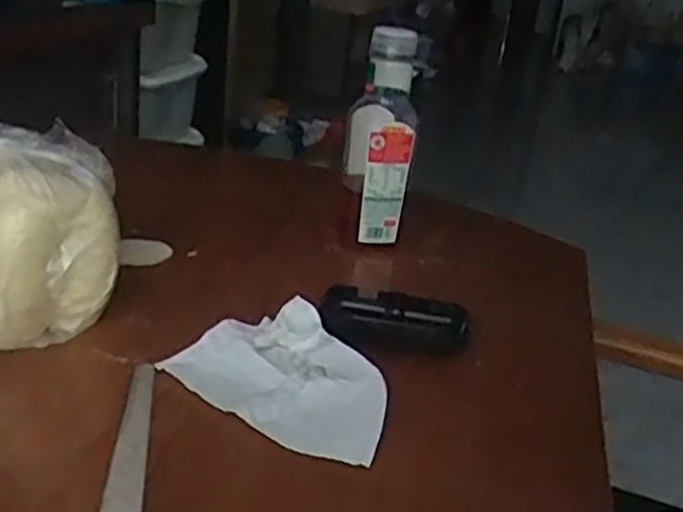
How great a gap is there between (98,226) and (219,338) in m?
0.112

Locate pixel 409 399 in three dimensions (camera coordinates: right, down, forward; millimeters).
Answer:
(43, 91, 489)

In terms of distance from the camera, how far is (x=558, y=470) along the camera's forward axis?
46.8cm

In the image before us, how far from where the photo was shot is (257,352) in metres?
0.537

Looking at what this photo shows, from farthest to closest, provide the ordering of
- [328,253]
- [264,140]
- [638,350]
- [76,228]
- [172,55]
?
1. [264,140]
2. [172,55]
3. [638,350]
4. [328,253]
5. [76,228]

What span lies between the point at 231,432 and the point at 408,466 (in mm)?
105

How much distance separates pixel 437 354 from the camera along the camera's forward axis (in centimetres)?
57.5

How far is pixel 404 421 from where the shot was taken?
47.4 cm

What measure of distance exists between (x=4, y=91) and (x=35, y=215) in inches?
31.51

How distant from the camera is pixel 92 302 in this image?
0.542m

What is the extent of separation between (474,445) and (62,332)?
0.291 meters

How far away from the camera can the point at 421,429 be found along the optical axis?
0.474 m

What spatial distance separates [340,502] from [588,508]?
138 millimetres

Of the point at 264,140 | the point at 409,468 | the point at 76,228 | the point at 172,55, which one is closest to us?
the point at 409,468

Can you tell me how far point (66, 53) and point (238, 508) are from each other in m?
1.081

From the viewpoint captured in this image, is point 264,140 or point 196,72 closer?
point 196,72

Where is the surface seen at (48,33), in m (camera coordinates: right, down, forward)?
(-0.469, -0.357, 1.242)

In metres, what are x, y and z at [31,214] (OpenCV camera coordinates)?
(-0.195, -0.026, 0.490)

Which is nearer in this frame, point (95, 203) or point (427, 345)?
point (95, 203)

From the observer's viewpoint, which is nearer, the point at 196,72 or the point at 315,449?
the point at 315,449

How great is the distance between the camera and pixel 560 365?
1.812ft

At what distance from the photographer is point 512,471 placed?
0.459m

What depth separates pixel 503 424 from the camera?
19.50 inches
